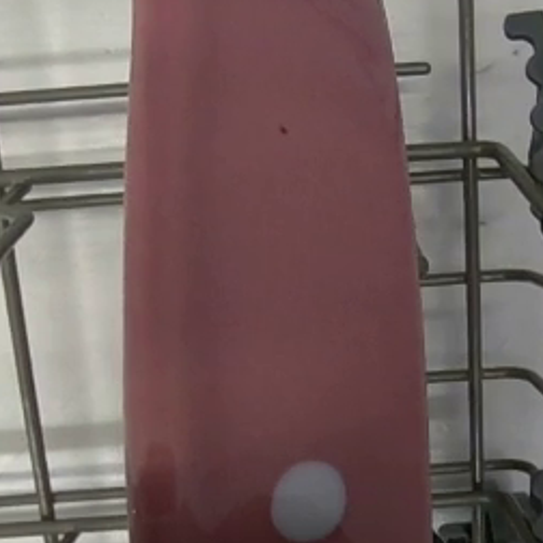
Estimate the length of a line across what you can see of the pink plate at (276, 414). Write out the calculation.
Real size ≈ 2.7 cm
Opposite edges: (125, 385), (422, 378)
Size in the image = √((422 - 125)² + (385 - 378)²) = 297 px
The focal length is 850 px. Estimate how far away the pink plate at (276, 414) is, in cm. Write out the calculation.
Distance from the camera = focal length × real size / size in the image = 850 × 2.7 / 297 = 7.7 cm
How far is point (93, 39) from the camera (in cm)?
25.1
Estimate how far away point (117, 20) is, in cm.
25.0
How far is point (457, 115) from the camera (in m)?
0.259
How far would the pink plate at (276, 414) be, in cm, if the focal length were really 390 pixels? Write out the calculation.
Distance from the camera = focal length × real size / size in the image = 390 × 2.7 / 297 = 3.5 cm
